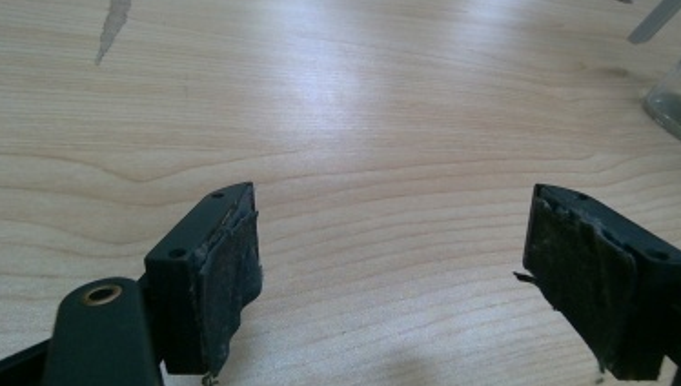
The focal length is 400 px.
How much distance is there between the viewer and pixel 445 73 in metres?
0.229

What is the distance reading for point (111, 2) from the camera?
0.646 ft

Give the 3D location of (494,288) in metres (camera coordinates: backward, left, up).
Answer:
(-0.138, -0.055, -0.034)

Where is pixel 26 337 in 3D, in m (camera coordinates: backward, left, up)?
(-0.098, 0.077, -0.035)

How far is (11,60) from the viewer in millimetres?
156

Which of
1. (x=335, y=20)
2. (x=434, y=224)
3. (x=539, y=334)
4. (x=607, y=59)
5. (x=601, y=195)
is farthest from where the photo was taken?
(x=607, y=59)

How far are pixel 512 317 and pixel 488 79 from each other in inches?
6.15

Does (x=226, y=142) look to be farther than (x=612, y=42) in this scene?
No

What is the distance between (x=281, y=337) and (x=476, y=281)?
2.81 inches

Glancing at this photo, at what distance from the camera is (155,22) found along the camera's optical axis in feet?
0.638

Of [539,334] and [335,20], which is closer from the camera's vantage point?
[539,334]

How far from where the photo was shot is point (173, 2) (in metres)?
0.210

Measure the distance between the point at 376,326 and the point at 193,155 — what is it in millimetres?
89

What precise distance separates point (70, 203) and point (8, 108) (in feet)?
0.162

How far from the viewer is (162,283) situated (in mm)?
65

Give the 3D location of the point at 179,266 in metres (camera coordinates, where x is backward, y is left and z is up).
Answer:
(-0.064, 0.026, -0.012)

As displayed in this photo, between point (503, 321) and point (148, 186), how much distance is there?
12.8 centimetres

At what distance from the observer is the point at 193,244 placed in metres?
0.068

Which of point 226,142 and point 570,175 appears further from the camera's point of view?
point 570,175

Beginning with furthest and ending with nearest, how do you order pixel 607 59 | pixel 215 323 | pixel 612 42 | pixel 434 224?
pixel 612 42 > pixel 607 59 > pixel 434 224 > pixel 215 323

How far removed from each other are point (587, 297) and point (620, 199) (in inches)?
5.77

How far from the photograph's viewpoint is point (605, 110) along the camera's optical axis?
0.249 m

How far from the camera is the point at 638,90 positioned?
0.281 meters
